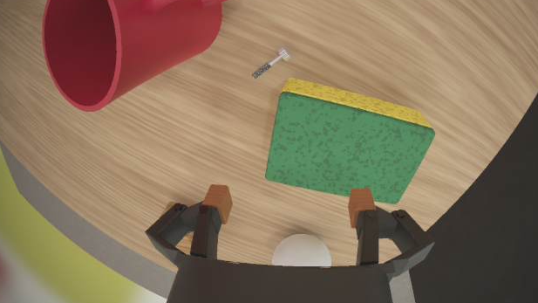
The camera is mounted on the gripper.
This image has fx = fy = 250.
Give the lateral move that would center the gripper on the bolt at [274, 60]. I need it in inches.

0.6 inches left.

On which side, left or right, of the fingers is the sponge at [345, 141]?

Right.

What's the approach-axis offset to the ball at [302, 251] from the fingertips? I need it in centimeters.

4.3 centimeters.

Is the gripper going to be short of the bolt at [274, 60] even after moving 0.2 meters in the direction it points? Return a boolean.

False

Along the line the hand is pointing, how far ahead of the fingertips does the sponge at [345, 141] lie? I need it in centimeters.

4.6 centimeters.

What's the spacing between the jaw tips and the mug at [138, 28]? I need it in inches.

4.4 inches.

